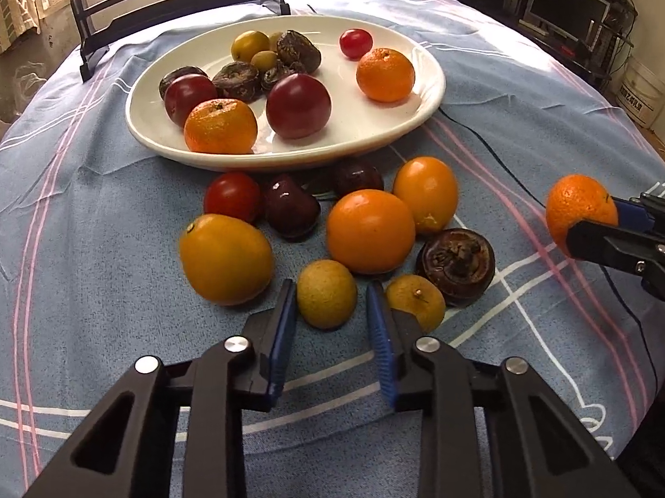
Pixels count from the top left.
Which way, right or left, should the view swing so the shot moves off the cherry tomato at [232, 197] and onto the mandarin at [579, 207]?
(A) right (B) left
=> A
Suppose the camera were aimed squarely at the mandarin at [579, 207]. Which way, right or left, should it pan to center the cherry tomato at [232, 197]?
(A) left (B) right
=> A
